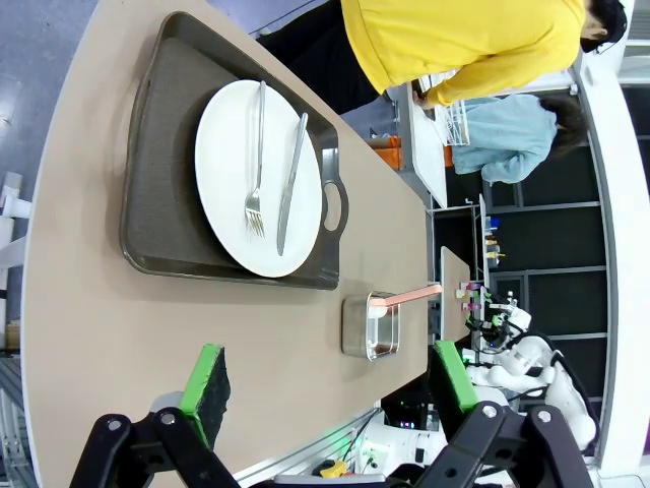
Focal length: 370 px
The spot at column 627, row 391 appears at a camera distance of 2.841 meters.
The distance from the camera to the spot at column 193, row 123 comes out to 0.378 meters.
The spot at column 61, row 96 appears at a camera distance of 0.240 meters.
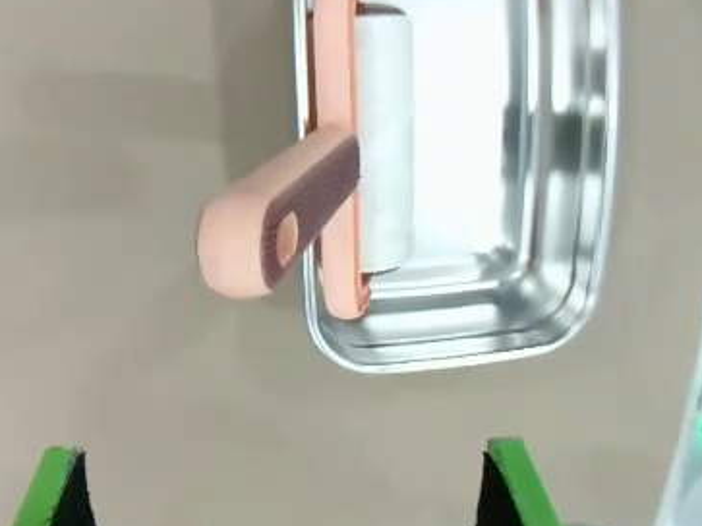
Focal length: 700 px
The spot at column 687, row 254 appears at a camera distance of 0.367 meters.
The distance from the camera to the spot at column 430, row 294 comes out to 0.333 meters.
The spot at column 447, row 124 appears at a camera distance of 0.316 meters.
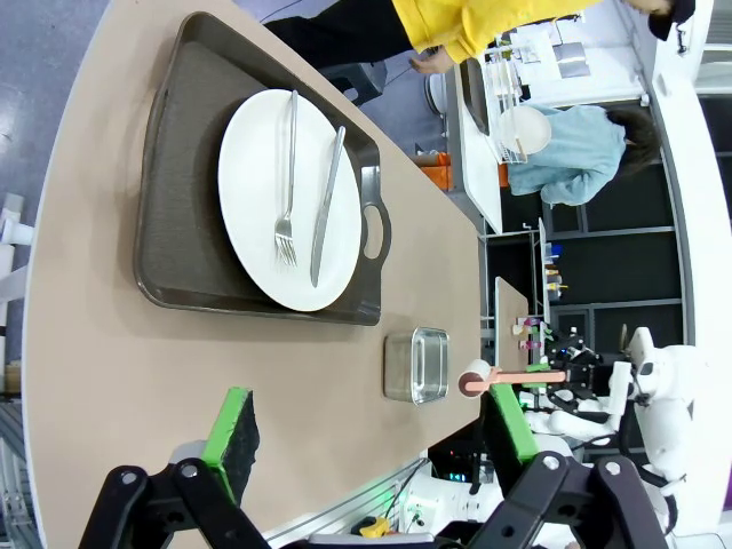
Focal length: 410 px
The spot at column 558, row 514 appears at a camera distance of 0.094 meters.
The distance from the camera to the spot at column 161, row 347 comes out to 0.316 meters.
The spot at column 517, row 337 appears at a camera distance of 2.398 meters.
